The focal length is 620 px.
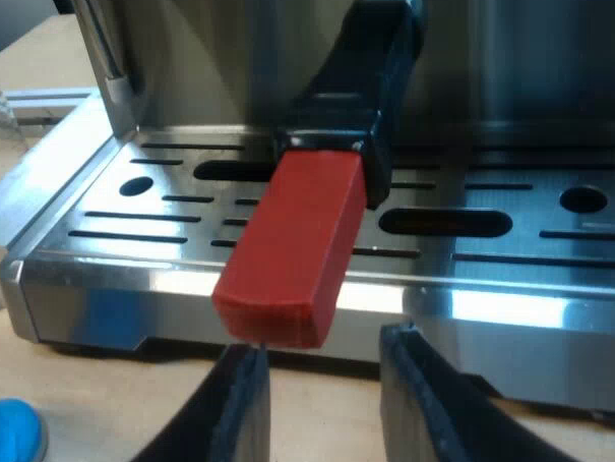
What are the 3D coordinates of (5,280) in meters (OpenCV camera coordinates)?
(-0.147, 0.024, 0.305)

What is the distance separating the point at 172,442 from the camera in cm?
7.4

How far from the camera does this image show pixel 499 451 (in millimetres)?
71

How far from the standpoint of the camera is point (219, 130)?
36.6cm

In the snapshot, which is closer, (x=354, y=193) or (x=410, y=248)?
(x=354, y=193)

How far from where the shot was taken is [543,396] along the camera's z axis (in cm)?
23.8

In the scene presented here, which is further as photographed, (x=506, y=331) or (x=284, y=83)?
(x=284, y=83)

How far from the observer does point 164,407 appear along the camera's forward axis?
29.0 cm

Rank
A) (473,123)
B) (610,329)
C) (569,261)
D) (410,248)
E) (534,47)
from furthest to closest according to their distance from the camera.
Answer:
(473,123) > (534,47) > (410,248) > (569,261) > (610,329)

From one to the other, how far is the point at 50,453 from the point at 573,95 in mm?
293

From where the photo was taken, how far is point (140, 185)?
338 millimetres

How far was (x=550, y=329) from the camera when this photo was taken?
22.2 centimetres

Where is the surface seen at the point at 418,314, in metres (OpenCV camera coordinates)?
(0.043, 0.032, 0.239)

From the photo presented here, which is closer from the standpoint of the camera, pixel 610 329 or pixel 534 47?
pixel 610 329

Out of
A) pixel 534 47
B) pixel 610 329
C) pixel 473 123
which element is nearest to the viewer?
pixel 610 329

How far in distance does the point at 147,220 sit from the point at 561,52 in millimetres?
210

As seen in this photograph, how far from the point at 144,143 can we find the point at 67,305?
0.375 feet

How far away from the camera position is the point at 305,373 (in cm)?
28.9

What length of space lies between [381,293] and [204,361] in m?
0.108

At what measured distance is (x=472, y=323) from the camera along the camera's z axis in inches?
9.12

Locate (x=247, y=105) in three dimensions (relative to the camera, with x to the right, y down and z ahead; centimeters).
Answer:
(-3.4, -7.1, 35.3)

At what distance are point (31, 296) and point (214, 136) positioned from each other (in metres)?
0.132

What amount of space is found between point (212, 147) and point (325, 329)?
24.7 cm
